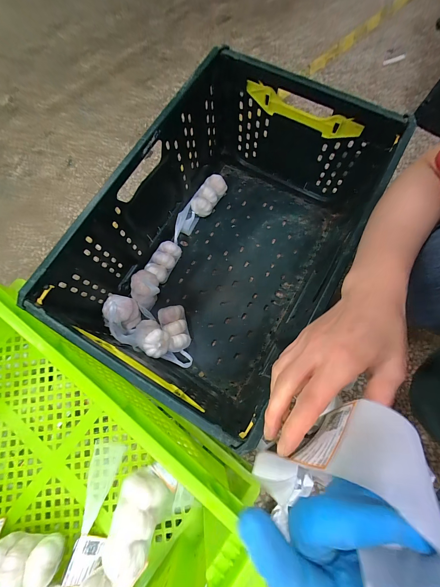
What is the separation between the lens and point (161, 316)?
592mm

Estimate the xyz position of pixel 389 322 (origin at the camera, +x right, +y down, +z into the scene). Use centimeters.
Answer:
(14.5, 2.5, 21.1)

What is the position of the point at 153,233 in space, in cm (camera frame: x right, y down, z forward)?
(-16.2, -14.7, 60.2)

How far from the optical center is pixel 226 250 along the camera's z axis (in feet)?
2.218

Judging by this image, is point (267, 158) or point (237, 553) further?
point (267, 158)

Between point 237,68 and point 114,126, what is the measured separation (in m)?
0.500

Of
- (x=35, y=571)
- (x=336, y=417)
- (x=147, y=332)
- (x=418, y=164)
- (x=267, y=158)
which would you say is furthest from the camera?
(x=267, y=158)

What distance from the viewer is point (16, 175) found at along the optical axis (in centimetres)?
74.9

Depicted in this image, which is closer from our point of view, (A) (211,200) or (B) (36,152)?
(A) (211,200)

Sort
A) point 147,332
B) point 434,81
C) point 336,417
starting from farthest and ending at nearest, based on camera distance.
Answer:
point 434,81 → point 147,332 → point 336,417

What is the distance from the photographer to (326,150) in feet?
1.683

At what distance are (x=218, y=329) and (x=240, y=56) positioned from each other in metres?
0.537

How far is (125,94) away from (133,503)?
100.9cm

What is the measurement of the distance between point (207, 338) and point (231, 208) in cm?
36.3

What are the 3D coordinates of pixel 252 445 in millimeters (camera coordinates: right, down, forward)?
(39, 183, 297)

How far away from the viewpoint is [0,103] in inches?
32.76

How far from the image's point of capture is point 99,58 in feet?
2.668

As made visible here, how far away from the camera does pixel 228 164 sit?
2.218ft

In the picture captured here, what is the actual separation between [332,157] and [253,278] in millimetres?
319

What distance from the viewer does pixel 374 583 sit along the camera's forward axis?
4.69 inches

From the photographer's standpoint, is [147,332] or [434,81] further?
[434,81]

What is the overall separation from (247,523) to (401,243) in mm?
285

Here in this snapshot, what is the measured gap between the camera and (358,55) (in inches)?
27.54
